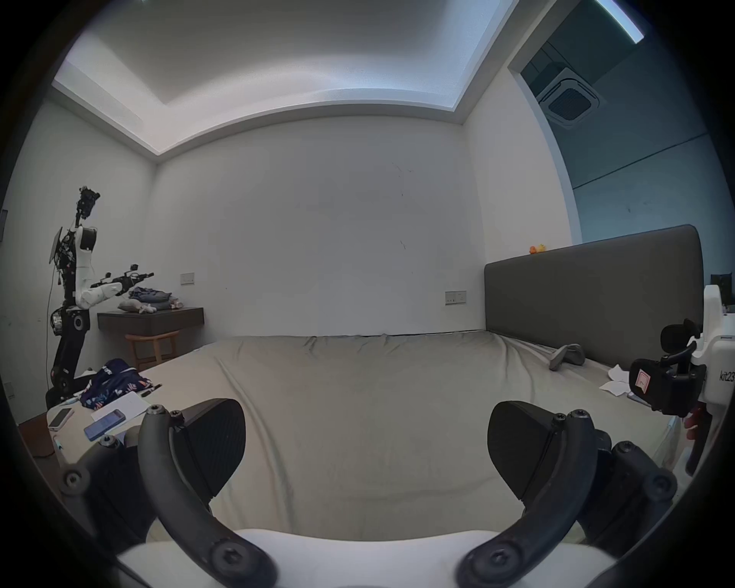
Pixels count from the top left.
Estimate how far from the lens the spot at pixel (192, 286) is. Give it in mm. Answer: approx. 1448 mm
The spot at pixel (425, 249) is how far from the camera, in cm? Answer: approx. 153.1 cm
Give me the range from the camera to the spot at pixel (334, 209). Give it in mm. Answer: approx. 1496 mm
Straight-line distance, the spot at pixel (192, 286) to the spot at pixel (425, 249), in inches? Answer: approx. 75.1 in
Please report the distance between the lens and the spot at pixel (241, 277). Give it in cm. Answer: approx. 147.2 cm
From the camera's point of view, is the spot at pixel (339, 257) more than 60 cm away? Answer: yep
